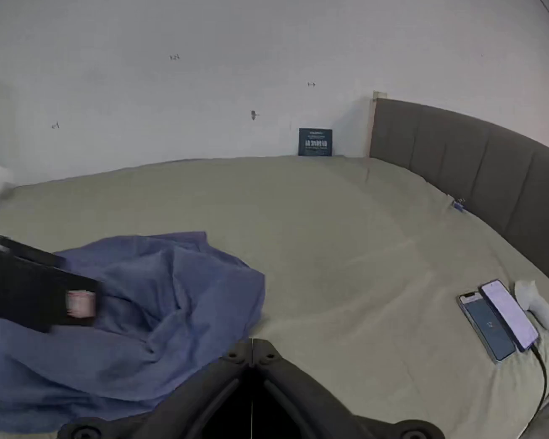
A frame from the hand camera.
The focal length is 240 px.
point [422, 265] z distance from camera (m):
0.397
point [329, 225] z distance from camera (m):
0.509
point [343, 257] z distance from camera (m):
0.413
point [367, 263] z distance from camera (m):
0.400
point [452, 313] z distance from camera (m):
0.301
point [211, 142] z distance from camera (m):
1.017
